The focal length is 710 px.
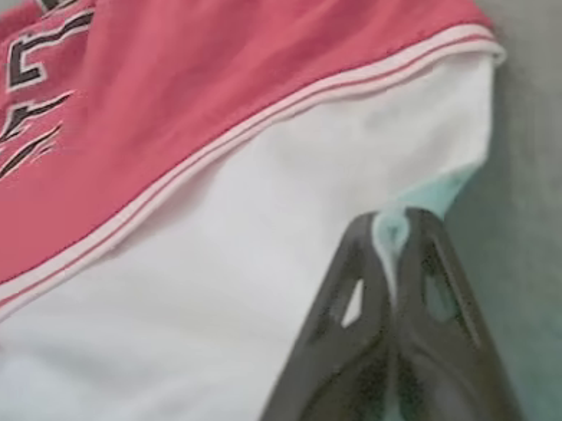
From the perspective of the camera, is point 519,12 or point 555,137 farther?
point 519,12

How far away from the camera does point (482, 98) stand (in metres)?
0.17

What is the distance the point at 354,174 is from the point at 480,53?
0.163ft

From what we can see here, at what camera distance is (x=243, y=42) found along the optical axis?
0.23 m

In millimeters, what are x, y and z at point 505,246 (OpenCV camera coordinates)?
(47, 8, 144)

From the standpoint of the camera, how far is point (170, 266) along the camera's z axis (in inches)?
6.81

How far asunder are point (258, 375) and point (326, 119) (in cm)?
7.1

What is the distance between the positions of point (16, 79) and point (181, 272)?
0.17 meters

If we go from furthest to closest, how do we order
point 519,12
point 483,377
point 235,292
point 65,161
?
point 65,161 > point 519,12 > point 235,292 > point 483,377

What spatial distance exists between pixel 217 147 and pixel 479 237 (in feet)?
0.26

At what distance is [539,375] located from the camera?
124 mm

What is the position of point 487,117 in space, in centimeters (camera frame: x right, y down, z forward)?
(4.8, -2.2, 16.0)

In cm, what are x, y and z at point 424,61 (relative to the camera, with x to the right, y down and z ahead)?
(3.7, -3.9, 18.0)

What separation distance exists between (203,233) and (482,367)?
10.9 cm

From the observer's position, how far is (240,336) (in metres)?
0.15

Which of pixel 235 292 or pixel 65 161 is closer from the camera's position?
pixel 235 292

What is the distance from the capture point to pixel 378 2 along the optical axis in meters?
0.21

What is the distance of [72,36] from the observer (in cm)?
29.6

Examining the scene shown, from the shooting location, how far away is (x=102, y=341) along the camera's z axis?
0.16 meters

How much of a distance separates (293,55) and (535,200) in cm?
9.1

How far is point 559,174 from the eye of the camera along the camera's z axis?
0.491 feet

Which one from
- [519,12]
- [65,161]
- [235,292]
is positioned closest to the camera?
[235,292]
